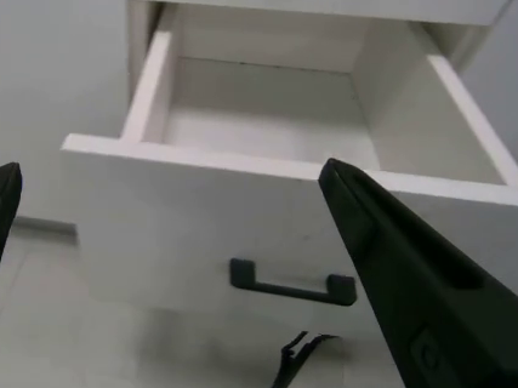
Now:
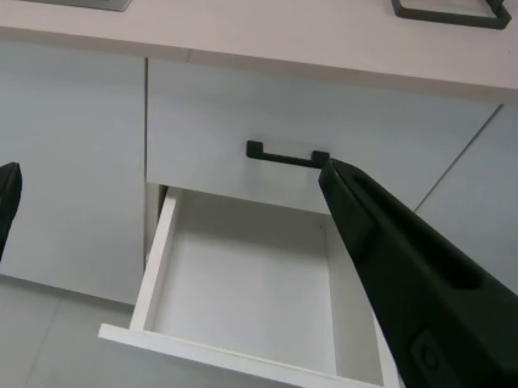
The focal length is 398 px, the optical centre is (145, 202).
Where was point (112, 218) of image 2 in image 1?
[85, 78]
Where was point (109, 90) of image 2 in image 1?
out of view
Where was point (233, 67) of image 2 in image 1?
out of view
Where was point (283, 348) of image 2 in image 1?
hidden
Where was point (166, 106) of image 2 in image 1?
out of view
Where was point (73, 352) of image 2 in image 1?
[50, 296]
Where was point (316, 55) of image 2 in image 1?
out of view
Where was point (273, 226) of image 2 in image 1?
[294, 99]
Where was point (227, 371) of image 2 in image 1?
[276, 183]
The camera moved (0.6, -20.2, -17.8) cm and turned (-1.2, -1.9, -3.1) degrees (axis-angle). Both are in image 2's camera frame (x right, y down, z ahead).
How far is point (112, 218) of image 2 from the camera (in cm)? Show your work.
Match in image 1: (85, 78)
Lens distortion: small
Corrected for the turn = (85, 78) rotated by (1.2, 1.9, 3.1) degrees = (105, 67)
Shift in y = 67 - 218 = -151 px
Pixels from centre = 67 - 202 = -135 px
Depth = (focal length * move down - pixels from centre * move ahead) / shift = (398 * (-20.2) - (-135) * (-17.8)) / (-151) = (-8039.6 - 2403) / (-151) = -10442.6 / (-151) = 69.2 cm
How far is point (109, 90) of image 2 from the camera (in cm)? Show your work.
Match in image 1: out of view, so can't triangulate
Depth: about 48.8 cm
